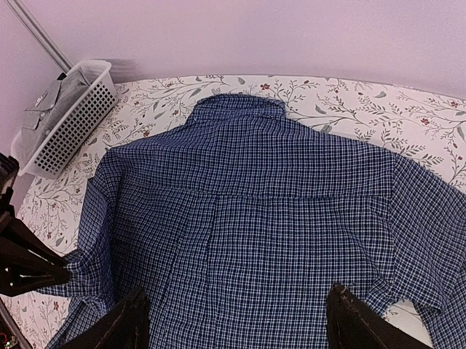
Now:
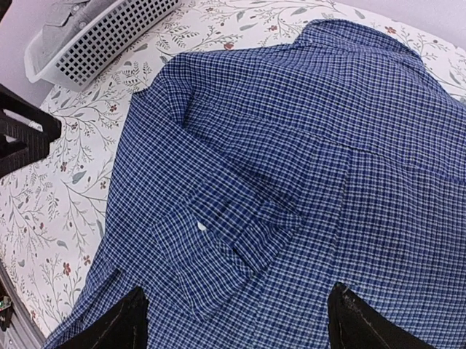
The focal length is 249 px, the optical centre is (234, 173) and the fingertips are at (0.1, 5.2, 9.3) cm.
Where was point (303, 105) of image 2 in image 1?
[185, 171]
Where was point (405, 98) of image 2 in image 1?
[259, 146]
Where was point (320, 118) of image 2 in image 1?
[196, 178]
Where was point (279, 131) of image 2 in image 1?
[171, 192]
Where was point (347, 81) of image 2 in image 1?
[214, 146]
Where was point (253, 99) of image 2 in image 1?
[155, 174]
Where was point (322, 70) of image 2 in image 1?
[197, 142]
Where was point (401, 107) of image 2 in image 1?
[256, 154]
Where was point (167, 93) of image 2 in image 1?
[104, 178]
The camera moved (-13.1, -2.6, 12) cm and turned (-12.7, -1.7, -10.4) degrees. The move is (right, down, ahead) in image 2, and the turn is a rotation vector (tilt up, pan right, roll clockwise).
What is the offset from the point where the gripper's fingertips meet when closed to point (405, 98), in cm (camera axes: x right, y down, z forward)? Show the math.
In image 1: (259, 146)
Lens distortion: too large to triangulate
Depth: about 22.1 cm
Right of the camera: about 19.0 cm
Down from the camera: about -8.3 cm
Offset = (right, down, depth) - fingertips = (19.0, -8.3, 22.1) - (0.1, 5.2, 9.3) = (18.9, -13.5, 12.8) cm
Between the fingers? no
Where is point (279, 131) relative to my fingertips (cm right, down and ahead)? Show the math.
In image 1: (171, 192)
Lens distortion: small
Without the rotation = (171, 192) rotated by (12.7, 1.7, 10.4) degrees = (181, 126)
Disparity in x = 181 - 279 = -98 px
Pixels from centre = 181 - 234 = -53 px
Depth = (focal length * move right - pixels from centre * move ahead) / disparity = (249 * (-13.1) - (-53) * 12) / (-98) = (-3261.9 - (-636)) / (-98) = -2625.9 / (-98) = 26.8 cm
Right of the camera = (x - centre x) * depth / focal length = (279 - 234) * 26.8 / 249 = 4.8 cm
Down from the camera = (y - centre y) * depth / focal length = (131 - 173) * 26.8 / 249 = -4.5 cm
Offset = (right, down, depth) - fingertips = (4.8, -4.5, 26.8) - (0.1, 5.2, 9.3) = (4.7, -9.7, 17.5) cm
Between the fingers? no
